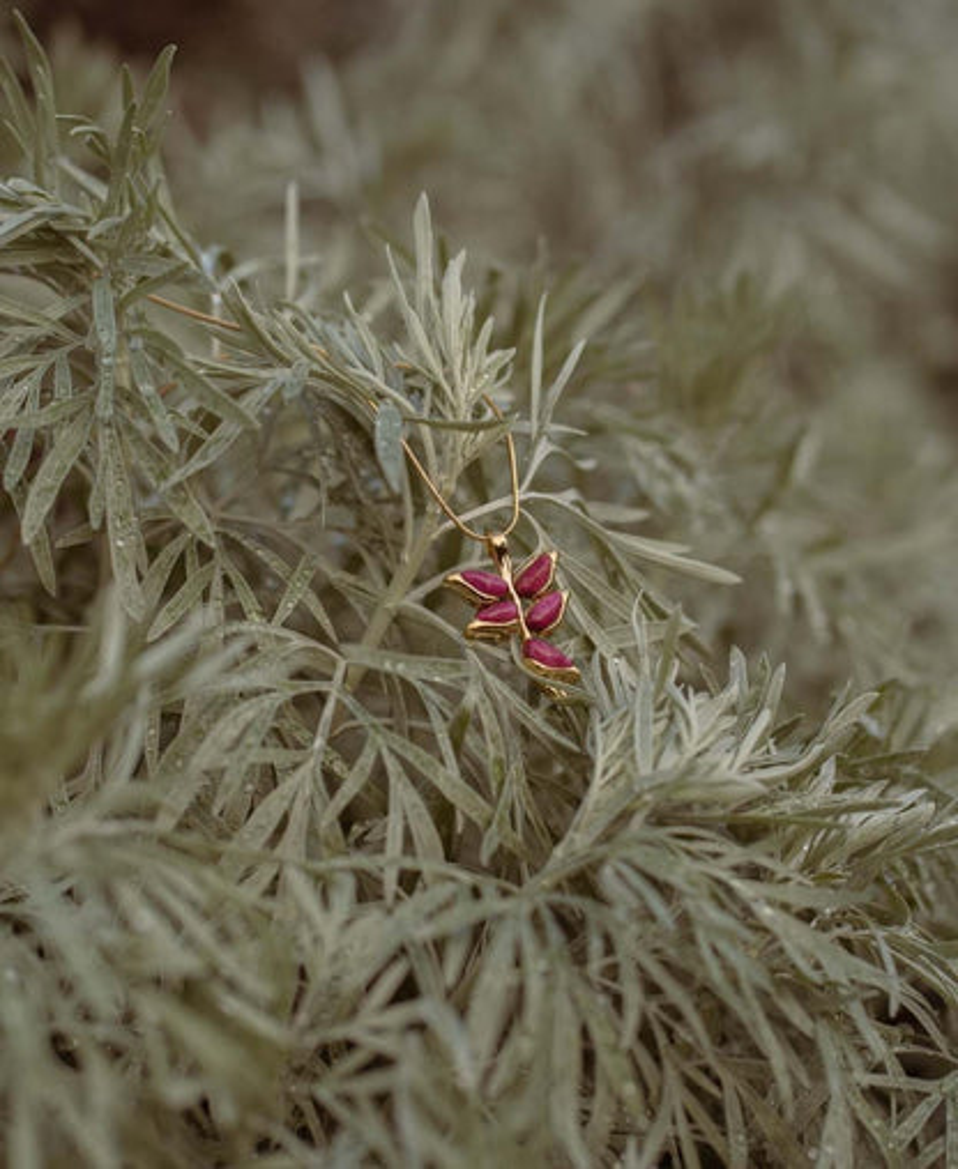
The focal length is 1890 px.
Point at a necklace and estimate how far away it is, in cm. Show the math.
Location: (489, 587)
Edges: (153, 293), (576, 679)
Apparent size = sqrt((576 - 153)^2 + (679 - 293)^2) = 573 px
Physical size: about 10.5 cm
Distance = focal length * physical size / apparent size = 1890 * 10.5 / 573 = 34.6 cm
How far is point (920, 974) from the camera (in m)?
0.34
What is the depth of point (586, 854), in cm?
31.5
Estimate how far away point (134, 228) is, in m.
0.35
